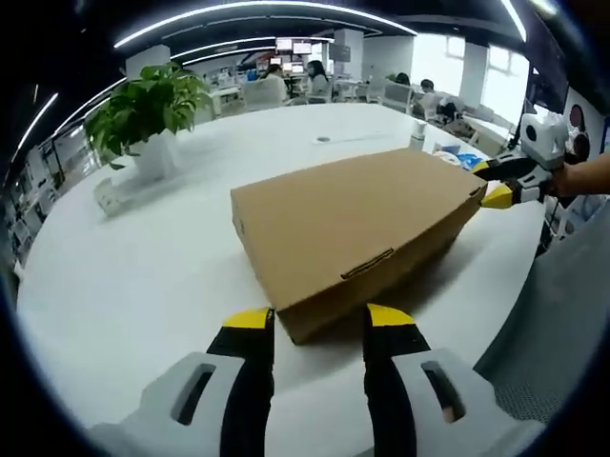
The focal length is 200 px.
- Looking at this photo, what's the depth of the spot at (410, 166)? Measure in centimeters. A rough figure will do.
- 22 cm.
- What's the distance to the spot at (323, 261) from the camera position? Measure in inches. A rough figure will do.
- 5 in.
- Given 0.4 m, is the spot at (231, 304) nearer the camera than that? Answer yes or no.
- Yes.
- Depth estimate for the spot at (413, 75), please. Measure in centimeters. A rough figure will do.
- 392 cm.
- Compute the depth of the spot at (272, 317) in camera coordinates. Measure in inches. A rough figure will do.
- 4 in.
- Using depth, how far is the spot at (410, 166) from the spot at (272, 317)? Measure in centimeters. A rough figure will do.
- 22 cm.
